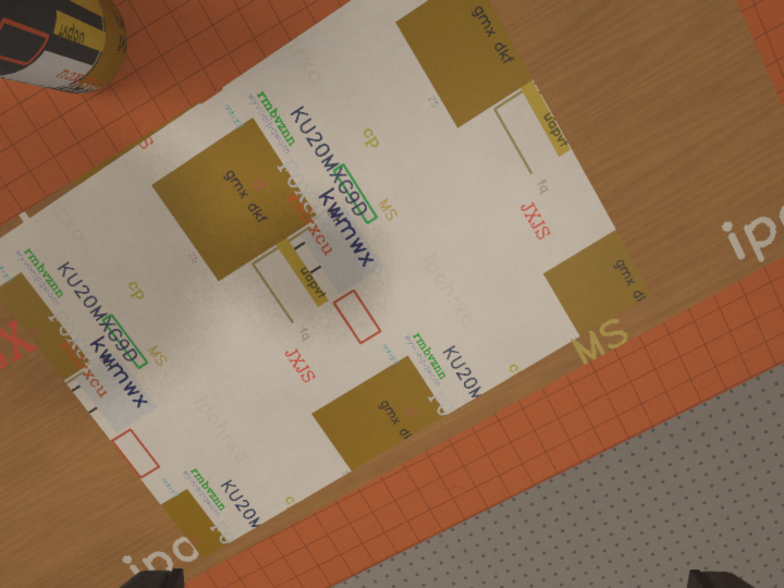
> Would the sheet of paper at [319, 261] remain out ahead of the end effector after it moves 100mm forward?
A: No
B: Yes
B
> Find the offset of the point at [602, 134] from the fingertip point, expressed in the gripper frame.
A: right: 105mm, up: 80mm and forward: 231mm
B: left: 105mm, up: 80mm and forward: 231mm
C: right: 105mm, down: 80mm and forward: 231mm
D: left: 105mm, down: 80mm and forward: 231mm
A
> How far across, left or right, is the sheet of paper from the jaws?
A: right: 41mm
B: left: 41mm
B
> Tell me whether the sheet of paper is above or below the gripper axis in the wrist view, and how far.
up: 14mm
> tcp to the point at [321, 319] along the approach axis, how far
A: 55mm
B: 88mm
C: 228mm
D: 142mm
C
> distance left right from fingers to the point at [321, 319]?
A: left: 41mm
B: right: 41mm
A
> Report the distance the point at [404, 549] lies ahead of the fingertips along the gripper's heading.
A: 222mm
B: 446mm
A
